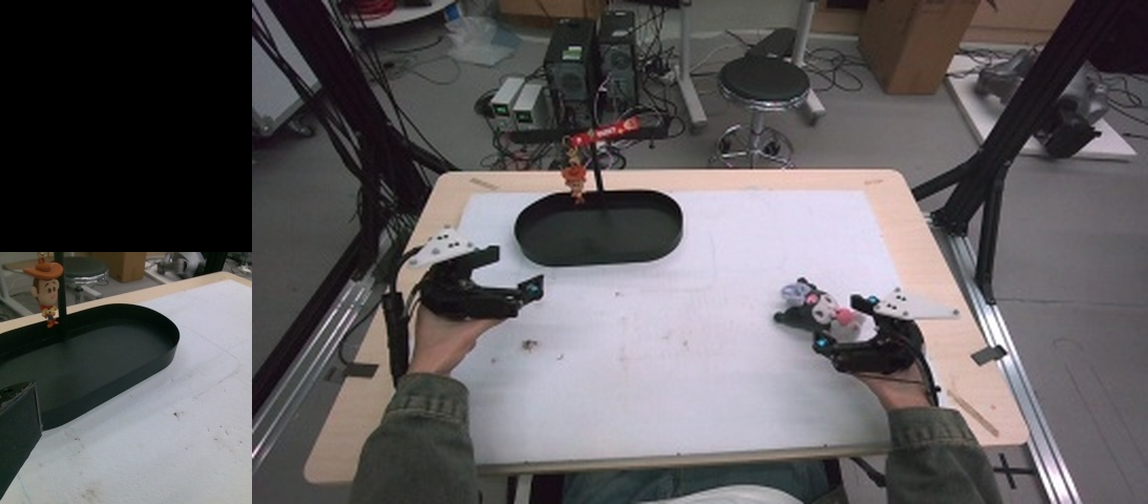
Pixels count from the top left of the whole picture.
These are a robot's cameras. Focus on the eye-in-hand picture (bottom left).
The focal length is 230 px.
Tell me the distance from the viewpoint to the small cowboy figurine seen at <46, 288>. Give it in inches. 9.7 in
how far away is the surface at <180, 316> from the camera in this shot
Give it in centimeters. 44.5 cm
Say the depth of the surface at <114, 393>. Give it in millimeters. 271 mm
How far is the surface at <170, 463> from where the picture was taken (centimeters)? 22.1 cm
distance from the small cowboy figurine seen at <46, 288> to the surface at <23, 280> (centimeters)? 211.3 cm
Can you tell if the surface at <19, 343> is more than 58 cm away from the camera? no
